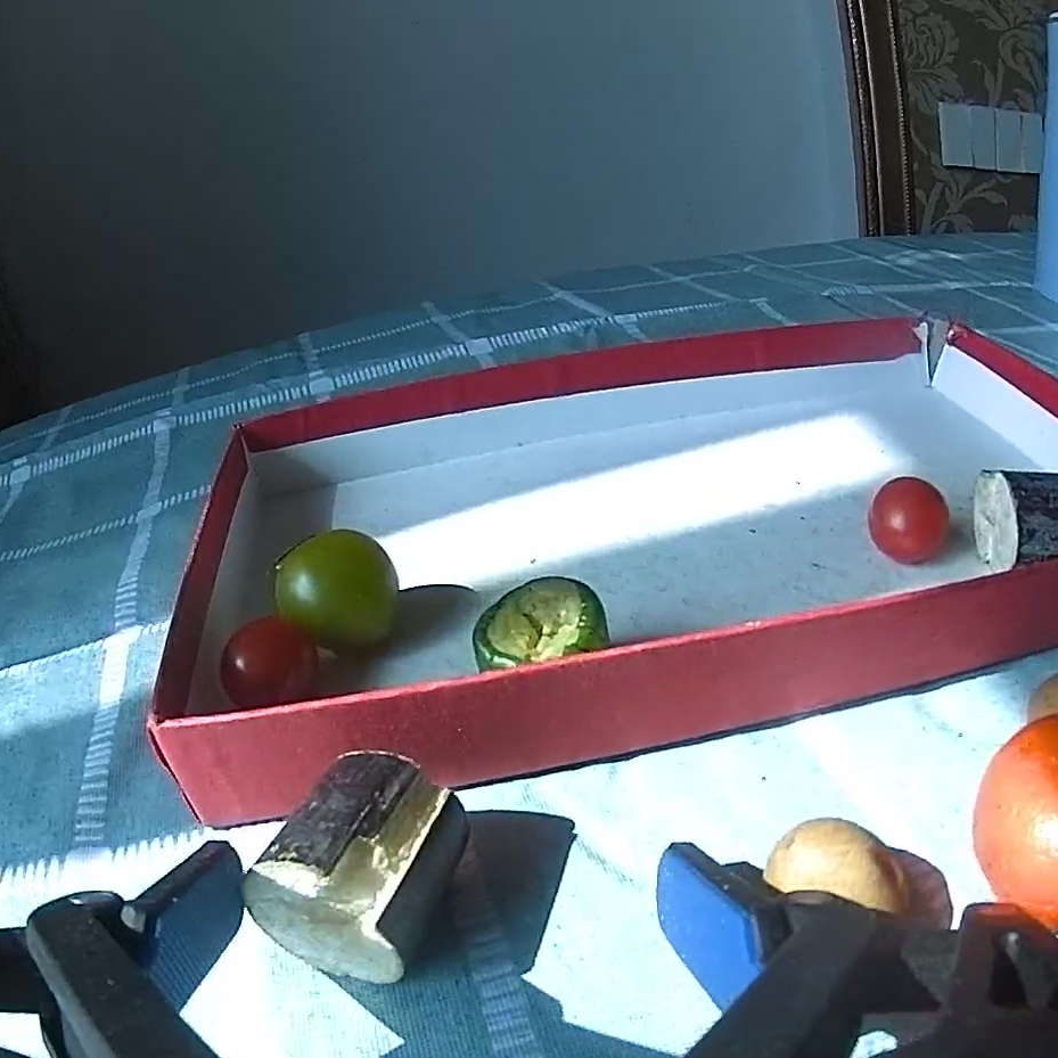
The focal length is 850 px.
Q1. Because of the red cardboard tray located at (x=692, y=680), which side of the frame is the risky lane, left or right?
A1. right

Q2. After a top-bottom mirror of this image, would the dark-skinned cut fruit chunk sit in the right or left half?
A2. left

